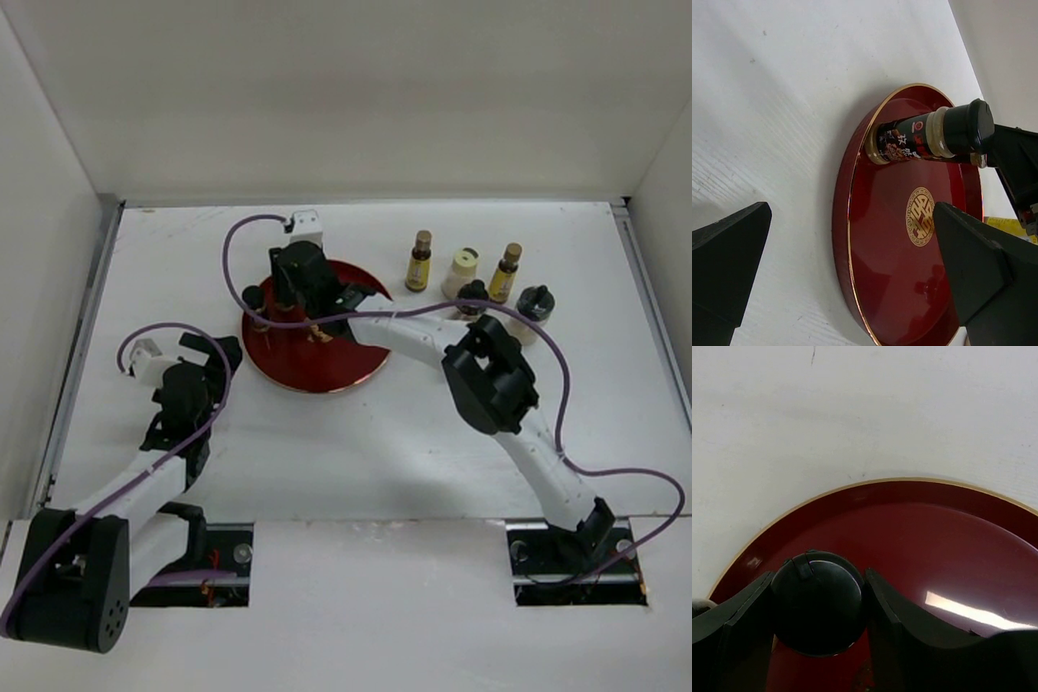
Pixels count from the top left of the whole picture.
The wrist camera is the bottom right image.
What does the black-capped bottle seen at (x=815, y=609) measure across, in millimetres? Leave out the unit.
Answer:
36
Work out how far the black-capped bottle seen at (x=815, y=609) is from the camera's viewpoint. I need it in millimetres. Leave out the unit.
Answer:
121
Now find how far the round red tray seen at (x=955, y=527) is from the black-capped bottle seen at (x=815, y=609). I need it in millimetres. Leave out the unit.
Answer:
148
For this image, determine the depth of the round red tray seen at (x=955, y=527). I need it in millimetres. Leave out the unit.
Answer:
226
